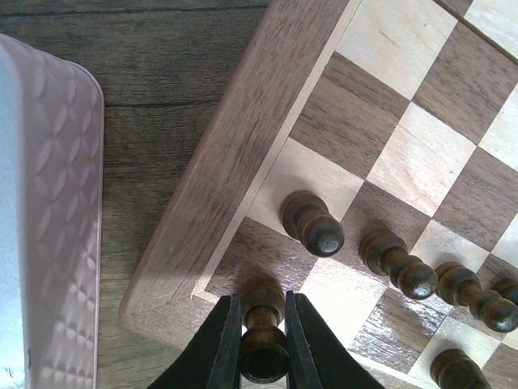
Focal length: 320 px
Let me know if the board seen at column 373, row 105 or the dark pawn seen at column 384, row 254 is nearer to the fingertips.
dark pawn

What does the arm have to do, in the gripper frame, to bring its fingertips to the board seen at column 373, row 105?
right 0.036 m, up 0.055 m, forward 0.034 m

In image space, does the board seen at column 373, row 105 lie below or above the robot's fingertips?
above

